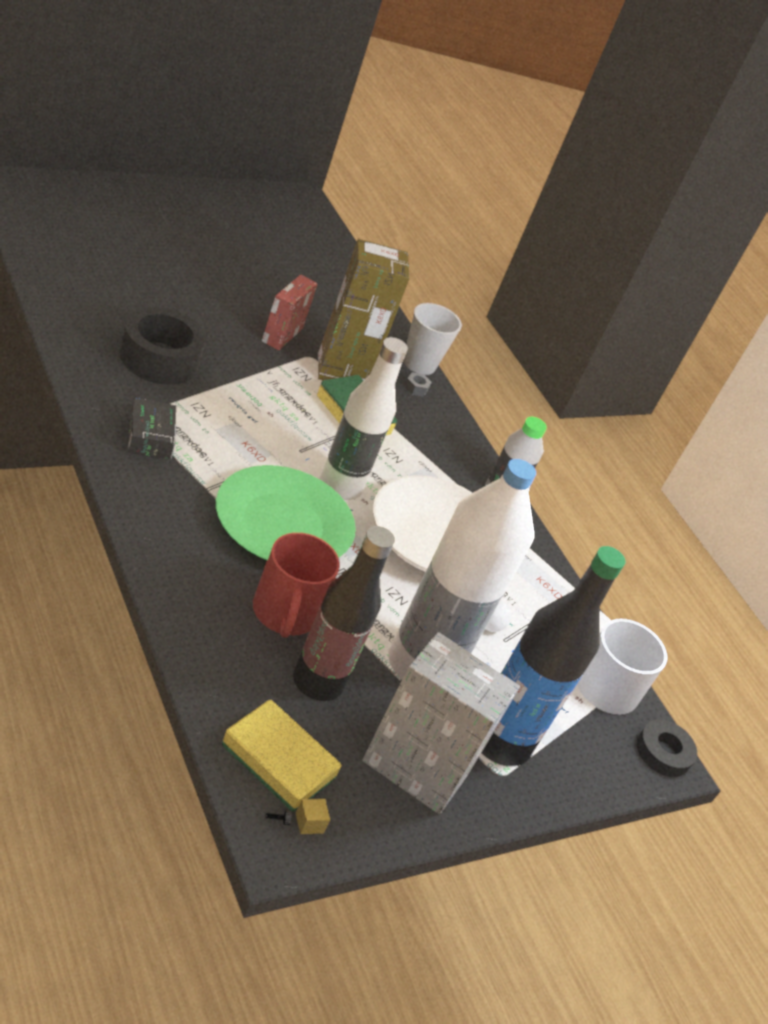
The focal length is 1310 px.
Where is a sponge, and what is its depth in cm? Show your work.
Location: (281, 755)
Edge pixels: (243, 718), (319, 790)
Span in the image = sqrt((319 - 243)^2 + (790 - 718)^2) = 105 px
Actual span: about 11.0 cm
Depth = focal length * actual span / span in the image = 1310 * 11.0 / 105 = 137.2 cm
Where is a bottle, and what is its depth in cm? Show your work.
Location: (469, 567)
Edge pixels: (433, 555), (505, 590)
Span in the image = sqrt((505 - 433)^2 + (590 - 555)^2) = 80 px
Actual span: about 8.6 cm
Depth = focal length * actual span / span in the image = 1310 * 8.6 / 80 = 140.8 cm
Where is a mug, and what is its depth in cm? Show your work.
Location: (289, 594)
Edge pixels: (271, 629), (316, 536)
Span in the image = sqrt((316 - 271)^2 + (629 - 536)^2) = 103 px
Actual span: about 11.9 cm
Depth = focal length * actual span / span in the image = 1310 * 11.9 / 103 = 151.3 cm
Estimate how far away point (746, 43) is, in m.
2.573
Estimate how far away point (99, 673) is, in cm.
220.3
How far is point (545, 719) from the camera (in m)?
1.407
